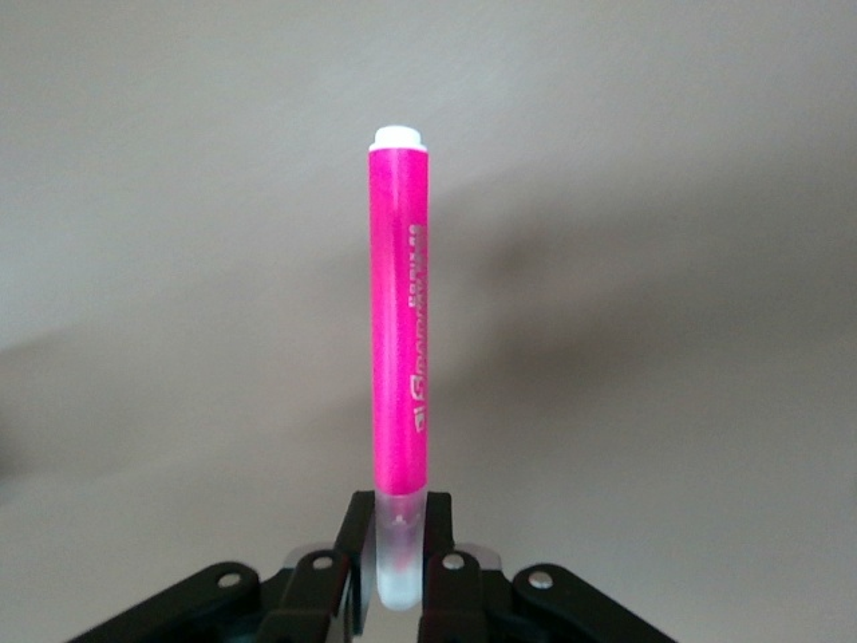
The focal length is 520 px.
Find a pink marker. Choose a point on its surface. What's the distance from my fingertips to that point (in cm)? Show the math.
Where the fingertips would meet: pixel (400, 523), depth ≈ 16.4 cm
Pink marker: pixel (397, 153), depth ≈ 11.4 cm
Ahead = object depth - fingertip depth = 11.4 - 16.4 = -5.0 cm
Right of the fingertips ≈ 0.2 cm
Down from the fingertips ≈ -10.0 cm
Distance = √(ahead² + right² + down²) = √((-5.0)² + 0.2² + (-10.0)²) = 11.2 cm
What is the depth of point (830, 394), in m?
0.271
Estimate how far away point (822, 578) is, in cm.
30.8
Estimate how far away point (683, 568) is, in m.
0.313
